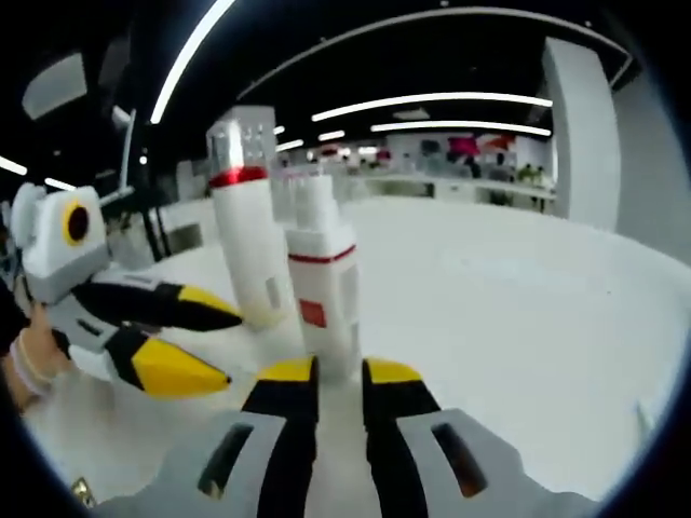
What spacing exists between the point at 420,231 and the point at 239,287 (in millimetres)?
340

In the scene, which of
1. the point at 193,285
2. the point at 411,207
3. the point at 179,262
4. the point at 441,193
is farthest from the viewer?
the point at 441,193

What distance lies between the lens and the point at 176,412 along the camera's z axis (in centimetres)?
9.3

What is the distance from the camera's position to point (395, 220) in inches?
19.69

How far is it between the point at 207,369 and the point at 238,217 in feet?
0.332

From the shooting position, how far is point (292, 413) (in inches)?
2.39

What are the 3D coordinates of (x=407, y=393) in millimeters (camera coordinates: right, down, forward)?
(24, 50, 73)

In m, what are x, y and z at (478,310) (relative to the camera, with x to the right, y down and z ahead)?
(0.122, 0.046, 0.177)

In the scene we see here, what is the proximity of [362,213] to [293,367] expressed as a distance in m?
0.541

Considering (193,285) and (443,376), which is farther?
(193,285)

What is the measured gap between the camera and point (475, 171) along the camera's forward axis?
332.8 cm

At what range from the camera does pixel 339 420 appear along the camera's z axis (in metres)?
0.102

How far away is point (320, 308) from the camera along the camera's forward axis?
11.1cm

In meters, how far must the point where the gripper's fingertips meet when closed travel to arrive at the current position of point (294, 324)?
0.080

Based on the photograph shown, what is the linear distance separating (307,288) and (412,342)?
0.094 metres

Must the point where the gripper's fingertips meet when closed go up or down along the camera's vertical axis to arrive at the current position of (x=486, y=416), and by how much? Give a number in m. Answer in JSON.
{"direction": "down", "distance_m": 0.031}

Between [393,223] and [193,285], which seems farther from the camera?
[393,223]

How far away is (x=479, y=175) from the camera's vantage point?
328.4cm

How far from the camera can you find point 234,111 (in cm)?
338.7

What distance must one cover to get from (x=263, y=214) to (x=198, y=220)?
6.017ft

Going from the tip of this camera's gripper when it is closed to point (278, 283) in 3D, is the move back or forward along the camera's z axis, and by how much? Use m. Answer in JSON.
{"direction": "forward", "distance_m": 0.056}

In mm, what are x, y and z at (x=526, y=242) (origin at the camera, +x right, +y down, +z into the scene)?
(331, -31, 317)

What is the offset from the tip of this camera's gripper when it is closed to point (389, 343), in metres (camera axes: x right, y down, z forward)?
(0.022, 0.006, 0.029)

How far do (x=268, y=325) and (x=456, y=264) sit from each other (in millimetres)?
227

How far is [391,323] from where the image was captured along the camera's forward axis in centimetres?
17.8

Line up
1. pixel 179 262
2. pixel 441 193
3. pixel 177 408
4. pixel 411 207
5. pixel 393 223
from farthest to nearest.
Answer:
1. pixel 441 193
2. pixel 411 207
3. pixel 393 223
4. pixel 179 262
5. pixel 177 408

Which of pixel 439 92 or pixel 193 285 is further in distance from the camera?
pixel 439 92
